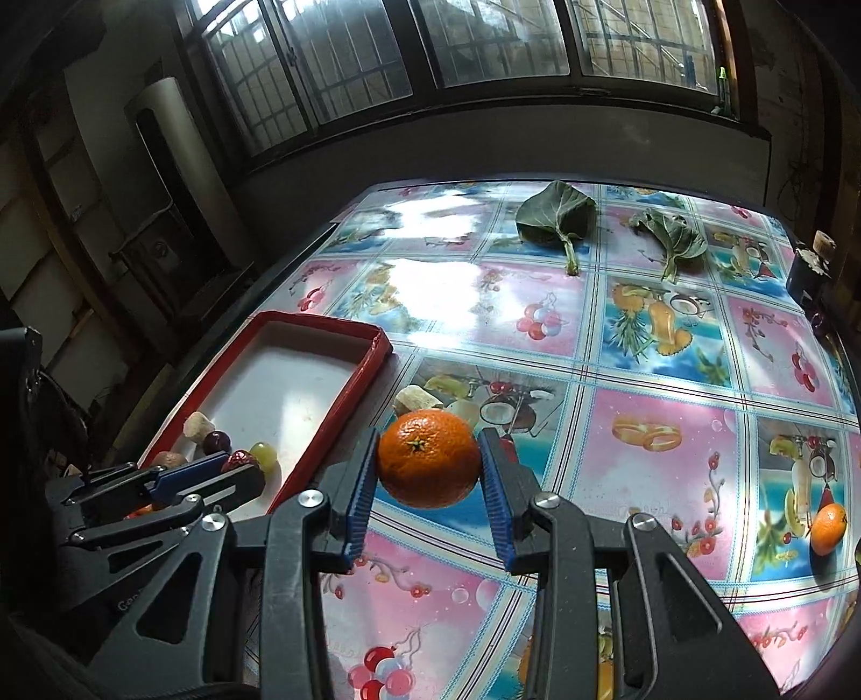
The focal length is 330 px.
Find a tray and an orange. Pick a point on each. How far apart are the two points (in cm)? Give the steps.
Tray: at (285, 385), depth ≈ 30.9 cm
Orange: at (429, 457), depth ≈ 10.0 cm
Gap in the image plane ≈ 14.2 cm
Depth gap = 30.9 - 10.0 = 20.9 cm
Straight-line distance = √(gap in the image plane² + depth gap²) = √(14.2² + 20.9²) = 25.3 cm
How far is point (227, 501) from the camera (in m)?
0.13
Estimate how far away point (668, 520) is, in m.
0.14
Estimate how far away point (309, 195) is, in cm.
148.0
